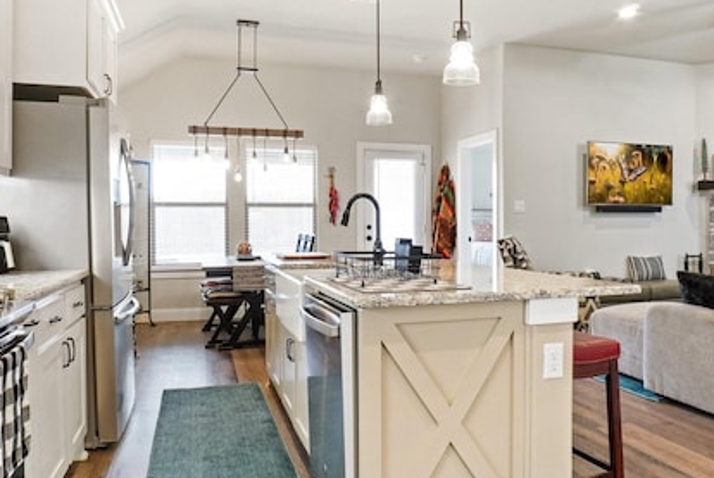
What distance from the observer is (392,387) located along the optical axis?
1946 millimetres

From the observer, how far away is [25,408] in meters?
1.84

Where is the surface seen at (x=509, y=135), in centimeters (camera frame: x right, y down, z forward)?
(165, -111, 606)

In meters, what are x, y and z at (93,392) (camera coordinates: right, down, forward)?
(-1.37, 0.80, 3.10)

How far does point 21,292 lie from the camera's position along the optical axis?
6.97ft

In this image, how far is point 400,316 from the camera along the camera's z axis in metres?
1.94

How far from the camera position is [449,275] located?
2.52 metres

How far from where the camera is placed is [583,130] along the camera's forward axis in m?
6.32

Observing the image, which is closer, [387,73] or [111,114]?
[111,114]

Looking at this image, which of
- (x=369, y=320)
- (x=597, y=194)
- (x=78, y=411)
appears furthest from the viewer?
(x=597, y=194)

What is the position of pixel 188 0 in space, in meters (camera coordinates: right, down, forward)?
(-1.39, -1.98, 4.85)

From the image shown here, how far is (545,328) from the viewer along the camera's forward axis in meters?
2.07

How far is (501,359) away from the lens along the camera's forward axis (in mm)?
2045

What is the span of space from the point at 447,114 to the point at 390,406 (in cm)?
585

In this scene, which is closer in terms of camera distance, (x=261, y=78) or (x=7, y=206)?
(x=7, y=206)

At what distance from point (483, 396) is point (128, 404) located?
2.35m

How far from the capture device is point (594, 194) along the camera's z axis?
20.7 ft

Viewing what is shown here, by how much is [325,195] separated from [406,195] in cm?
108

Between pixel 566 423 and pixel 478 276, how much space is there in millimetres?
667

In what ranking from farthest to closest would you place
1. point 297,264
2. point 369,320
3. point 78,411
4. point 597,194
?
point 597,194
point 297,264
point 78,411
point 369,320

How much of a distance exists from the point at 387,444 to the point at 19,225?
218 cm

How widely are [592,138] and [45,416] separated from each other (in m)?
5.89
